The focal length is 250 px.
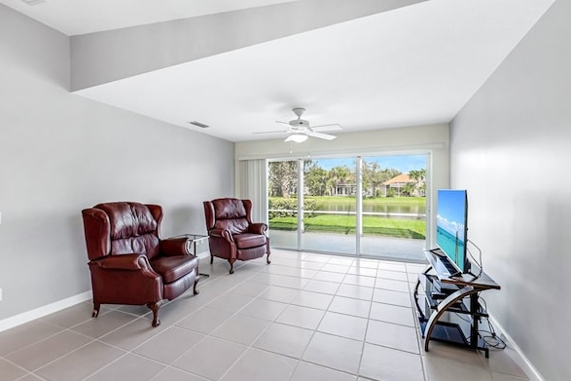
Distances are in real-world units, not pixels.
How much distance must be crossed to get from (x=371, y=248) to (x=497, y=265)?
9.22ft

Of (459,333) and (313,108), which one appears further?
(313,108)

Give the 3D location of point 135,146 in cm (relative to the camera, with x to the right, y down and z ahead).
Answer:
(-221, -64, 373)

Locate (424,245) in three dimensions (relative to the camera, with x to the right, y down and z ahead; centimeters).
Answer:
(263, 103, 478)

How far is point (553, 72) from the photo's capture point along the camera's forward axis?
1.58 metres

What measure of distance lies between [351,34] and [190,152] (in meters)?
3.71

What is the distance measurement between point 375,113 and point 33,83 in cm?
411

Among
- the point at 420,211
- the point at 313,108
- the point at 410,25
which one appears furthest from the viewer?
the point at 420,211

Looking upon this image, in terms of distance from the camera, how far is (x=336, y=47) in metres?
2.01

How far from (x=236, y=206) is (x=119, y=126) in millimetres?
2347

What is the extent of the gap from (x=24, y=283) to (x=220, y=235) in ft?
7.41

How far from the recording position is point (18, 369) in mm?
1844

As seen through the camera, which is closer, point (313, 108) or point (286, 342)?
point (286, 342)

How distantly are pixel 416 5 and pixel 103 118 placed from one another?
3.62 metres

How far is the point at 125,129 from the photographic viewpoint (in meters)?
3.59

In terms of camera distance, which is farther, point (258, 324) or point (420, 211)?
point (420, 211)

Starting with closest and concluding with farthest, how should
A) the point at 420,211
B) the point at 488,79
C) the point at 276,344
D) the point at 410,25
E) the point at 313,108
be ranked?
the point at 410,25, the point at 276,344, the point at 488,79, the point at 313,108, the point at 420,211

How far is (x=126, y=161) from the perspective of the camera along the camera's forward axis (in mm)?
3587

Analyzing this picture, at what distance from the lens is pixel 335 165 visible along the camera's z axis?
5302mm

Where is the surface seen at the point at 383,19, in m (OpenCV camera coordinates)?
(0.65, -1.12, 1.67)

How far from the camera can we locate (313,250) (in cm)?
538

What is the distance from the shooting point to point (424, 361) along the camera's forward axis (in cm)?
195

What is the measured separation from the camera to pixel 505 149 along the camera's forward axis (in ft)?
7.20
